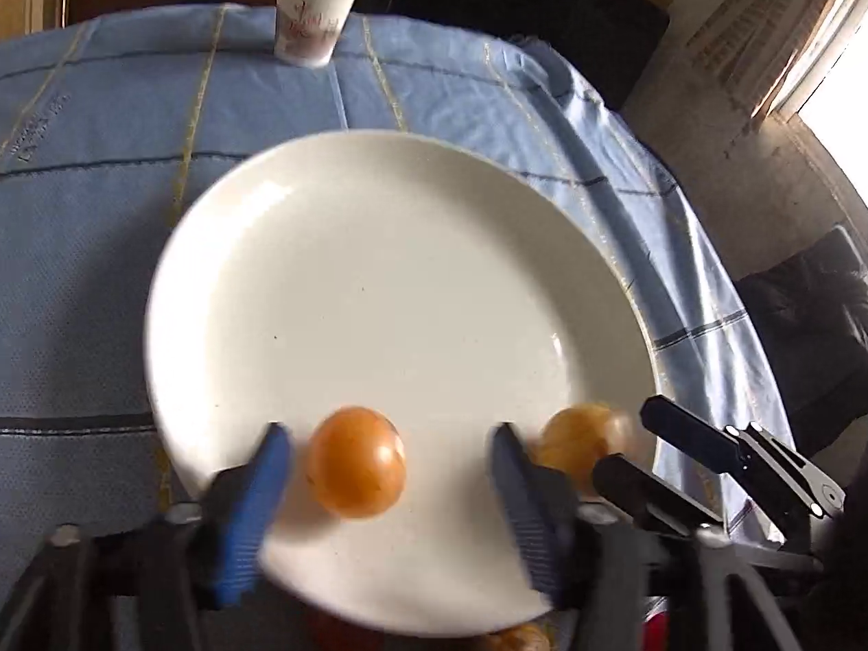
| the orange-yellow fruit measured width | 3.4 cm |
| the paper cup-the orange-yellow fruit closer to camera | the orange-yellow fruit |
